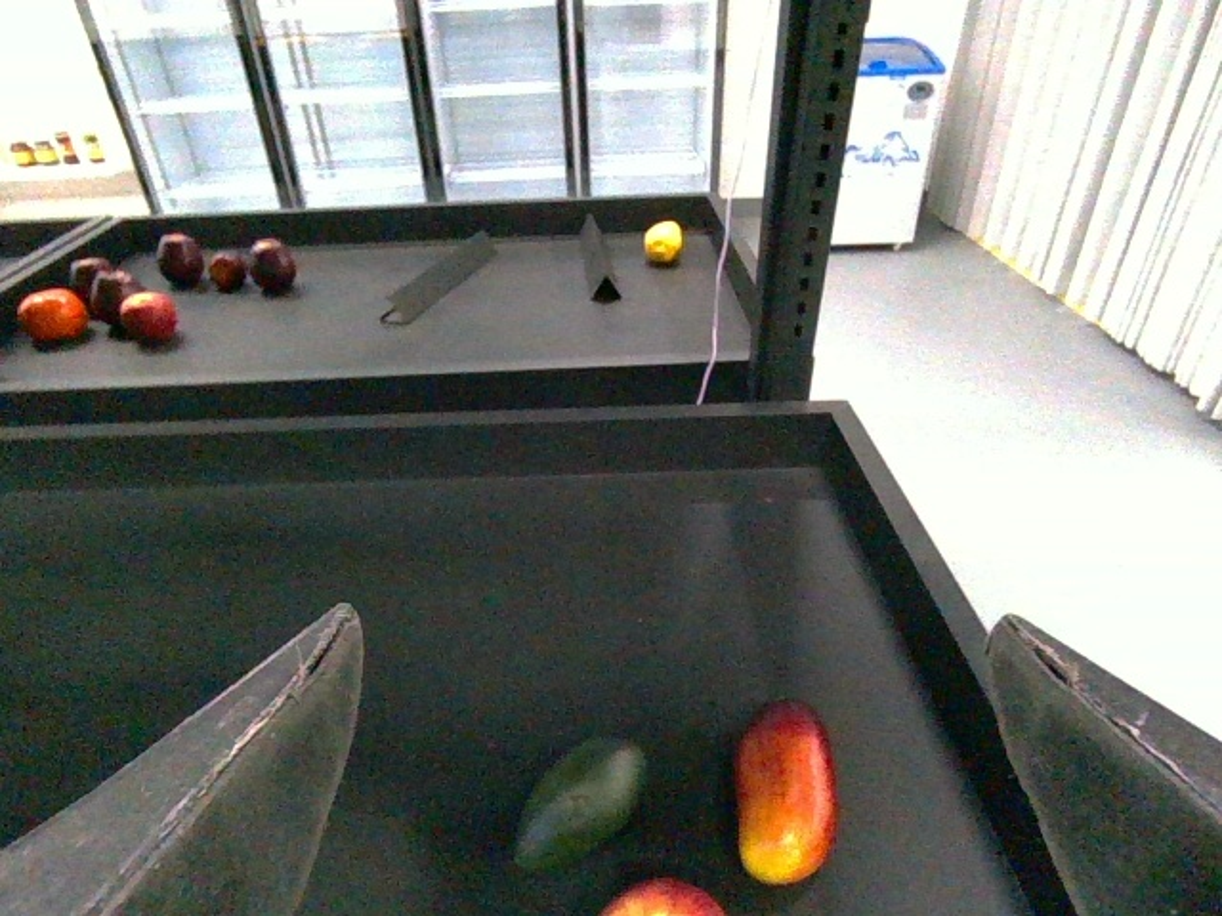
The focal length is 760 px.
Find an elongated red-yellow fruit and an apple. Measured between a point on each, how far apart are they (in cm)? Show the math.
Elongated red-yellow fruit: pixel (783, 762), depth ≈ 47.6 cm
Apple: pixel (149, 313), depth ≈ 114.0 cm
Difference in the image plane ≈ 90.8 cm
Depth difference = 114.0 - 47.6 = 66.4 cm
Straight-line distance = √(difference in the image plane² + depth difference²) = √(90.8² + 66.4²) = 112.5 cm
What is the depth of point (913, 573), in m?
0.615
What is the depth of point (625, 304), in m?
1.229
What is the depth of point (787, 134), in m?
0.691
